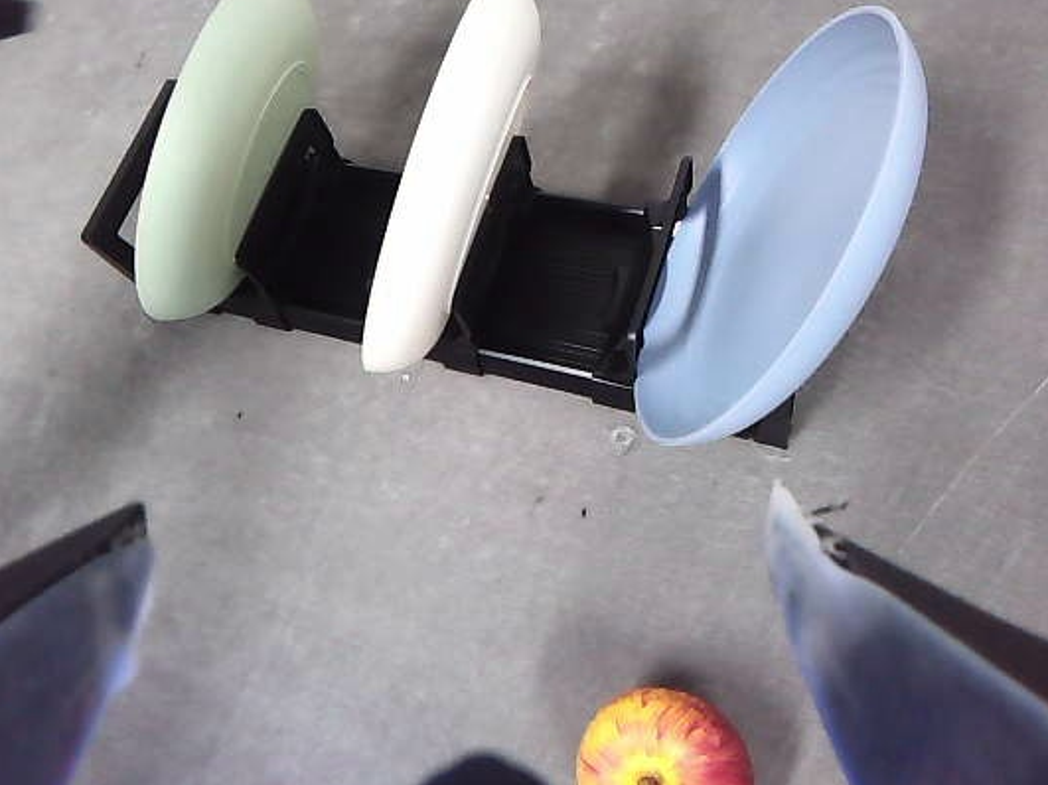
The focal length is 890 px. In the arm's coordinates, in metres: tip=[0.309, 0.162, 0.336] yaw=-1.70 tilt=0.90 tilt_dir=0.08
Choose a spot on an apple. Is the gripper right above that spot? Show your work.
Apple: at (666, 764)
Going straight down, the gripper lands at: (620, 728)
Offset right in the picture ≈ 0.017 m
Offset up in the picture ≈ -0.013 m
Picture right, in the arm's axes = (cos(yaw), sin(yaw)) = (cos(-1.70), sin(-1.70)) = (-0.129, -0.992)
Picture up, in the arm's axes = (-sin(yaw), cos(yaw)) = (0.992, -0.129)
Move = offset right * picture right + offset up * picture up = 0.017 * (-0.129, -0.992) + (-0.013) * (0.992, -0.129) = (-0.015, -0.015) m
New position = tip + move = (0.309, 0.162) + (-0.015, -0.015) = (0.294, 0.147) m
Length of the move = sqrt((-0.015)^2 + (-0.015)^2) = 0.021 m
Lined up (within 0.02 m)? 0.021 >= 0.02, so no
